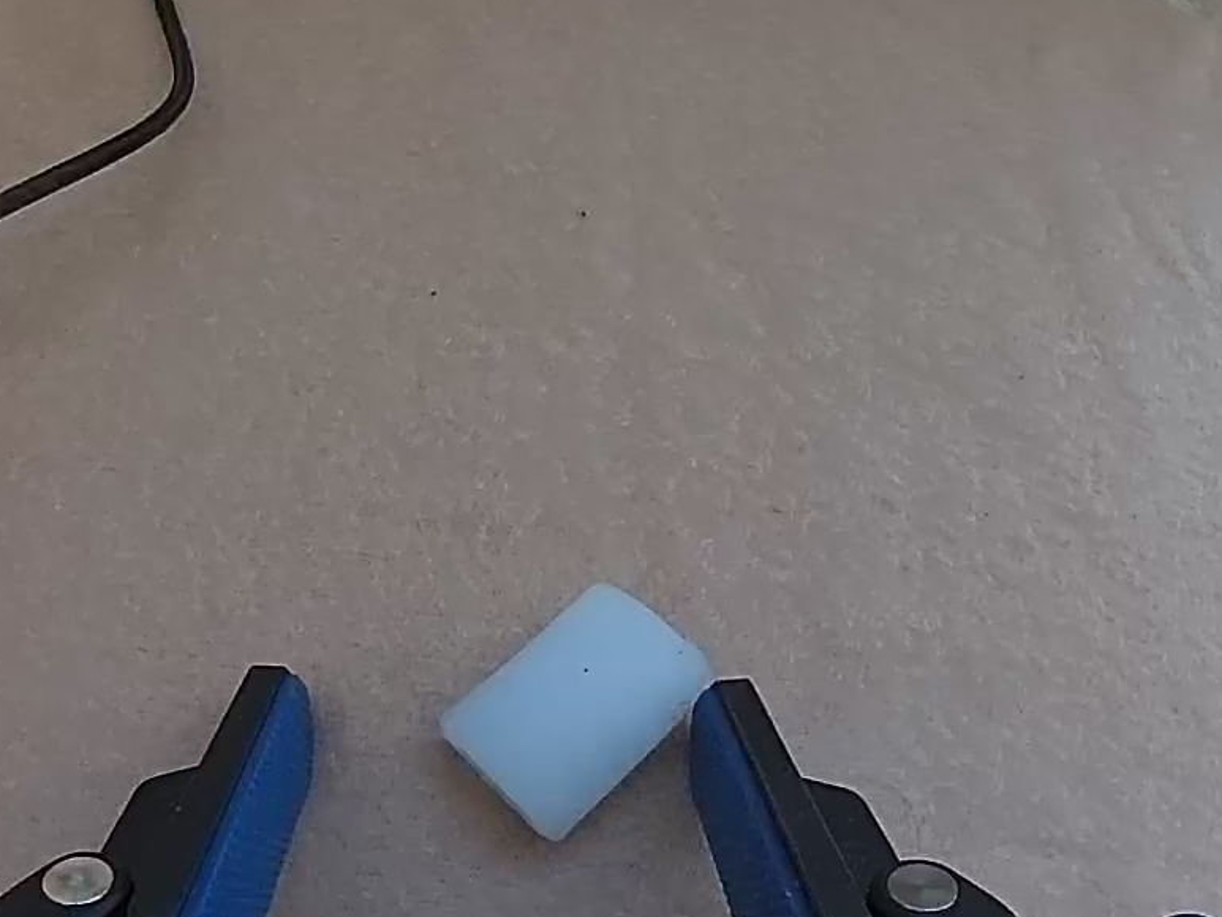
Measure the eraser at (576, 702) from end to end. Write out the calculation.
Actual size ~ 3.1 cm
Opposite edges: (490, 789), (661, 618)
Size in pixels = sqrt((661 - 490)**2 + (789 - 618)**2) = 242 px
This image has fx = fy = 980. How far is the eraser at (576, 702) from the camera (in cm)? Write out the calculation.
Distance from the camera = focal length * actual size / size in pixels = 980 * 3.1 / 242 = 12.6 cm
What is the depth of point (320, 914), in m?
0.113
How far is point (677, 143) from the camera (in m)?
0.178
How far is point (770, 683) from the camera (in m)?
0.131
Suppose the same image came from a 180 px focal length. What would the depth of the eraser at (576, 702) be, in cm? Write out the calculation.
Distance from the camera = focal length * actual size / size in pixels = 180 * 3.1 / 242 = 2.3 cm
